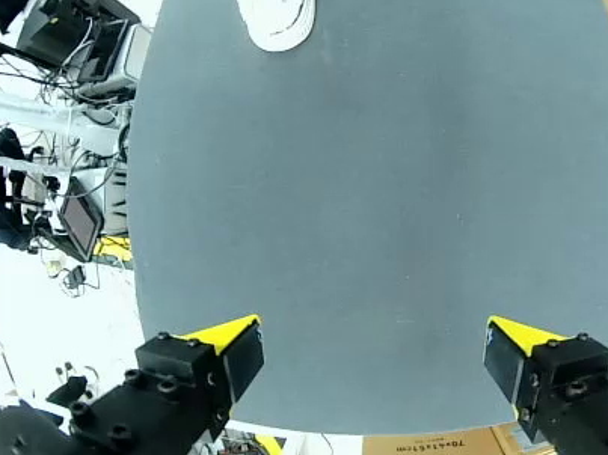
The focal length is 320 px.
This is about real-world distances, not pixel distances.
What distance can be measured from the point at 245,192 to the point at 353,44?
206mm

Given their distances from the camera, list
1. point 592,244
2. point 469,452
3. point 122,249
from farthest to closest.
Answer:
point 122,249, point 469,452, point 592,244

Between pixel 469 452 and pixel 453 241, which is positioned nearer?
pixel 453 241

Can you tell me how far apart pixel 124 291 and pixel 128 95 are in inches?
34.62

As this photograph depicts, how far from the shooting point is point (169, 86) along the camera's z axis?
36.7 centimetres

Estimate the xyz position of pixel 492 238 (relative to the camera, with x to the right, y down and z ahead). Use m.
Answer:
(0.197, 0.015, 0.292)

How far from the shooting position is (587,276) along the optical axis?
10.43 inches

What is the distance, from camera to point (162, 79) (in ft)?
1.212

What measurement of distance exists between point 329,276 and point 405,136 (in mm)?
168

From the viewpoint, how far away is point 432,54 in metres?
0.292

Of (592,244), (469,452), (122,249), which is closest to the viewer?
(592,244)

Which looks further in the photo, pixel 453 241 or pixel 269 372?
pixel 269 372

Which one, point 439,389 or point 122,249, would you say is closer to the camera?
point 439,389

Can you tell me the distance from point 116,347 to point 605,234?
1.913m

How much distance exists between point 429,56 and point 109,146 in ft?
4.147

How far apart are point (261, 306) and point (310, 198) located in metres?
0.135

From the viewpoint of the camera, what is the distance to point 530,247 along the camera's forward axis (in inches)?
11.12

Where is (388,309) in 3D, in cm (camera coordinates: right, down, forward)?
(8.7, 8.9, 32.2)

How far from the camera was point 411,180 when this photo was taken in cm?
30.8

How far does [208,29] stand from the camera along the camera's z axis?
35.0cm

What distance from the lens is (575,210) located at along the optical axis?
0.870 ft

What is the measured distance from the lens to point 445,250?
0.305m

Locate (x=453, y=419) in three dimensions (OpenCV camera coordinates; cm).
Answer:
(17.1, 24.9, 31.4)
